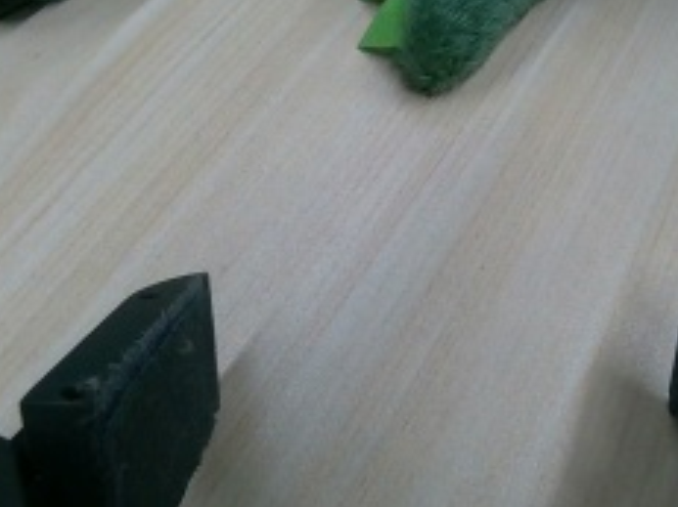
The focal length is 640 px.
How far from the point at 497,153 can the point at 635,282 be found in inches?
1.47

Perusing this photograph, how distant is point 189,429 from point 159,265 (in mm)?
45

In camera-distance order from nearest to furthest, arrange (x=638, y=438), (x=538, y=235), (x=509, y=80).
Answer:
1. (x=638, y=438)
2. (x=538, y=235)
3. (x=509, y=80)

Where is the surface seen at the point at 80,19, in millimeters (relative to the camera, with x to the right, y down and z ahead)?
(-60, -55, 156)

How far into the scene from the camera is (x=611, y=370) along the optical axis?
0.103m

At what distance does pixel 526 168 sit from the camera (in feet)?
0.412

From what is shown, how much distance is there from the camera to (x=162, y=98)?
5.57 inches

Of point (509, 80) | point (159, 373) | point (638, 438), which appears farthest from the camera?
point (509, 80)

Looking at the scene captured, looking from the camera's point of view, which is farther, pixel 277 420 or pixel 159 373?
pixel 277 420

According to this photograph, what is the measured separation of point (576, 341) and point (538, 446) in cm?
2.0

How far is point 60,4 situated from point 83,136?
4.3 cm

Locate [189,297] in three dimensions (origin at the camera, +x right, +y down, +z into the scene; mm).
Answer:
(-19, 6, 83)

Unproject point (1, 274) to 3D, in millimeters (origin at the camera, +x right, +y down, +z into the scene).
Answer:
(-61, 4, 121)

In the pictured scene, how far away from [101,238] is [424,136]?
6.6 centimetres

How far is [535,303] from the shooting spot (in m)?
0.110

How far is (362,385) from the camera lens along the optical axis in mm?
105

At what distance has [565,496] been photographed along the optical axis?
9.4 centimetres

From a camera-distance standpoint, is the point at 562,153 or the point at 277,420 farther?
the point at 562,153

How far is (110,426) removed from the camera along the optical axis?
0.203ft

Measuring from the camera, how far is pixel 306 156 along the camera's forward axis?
13.1 centimetres

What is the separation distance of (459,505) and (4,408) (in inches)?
2.97

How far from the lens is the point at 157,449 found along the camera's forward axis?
0.072m

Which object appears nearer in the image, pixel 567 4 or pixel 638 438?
pixel 638 438
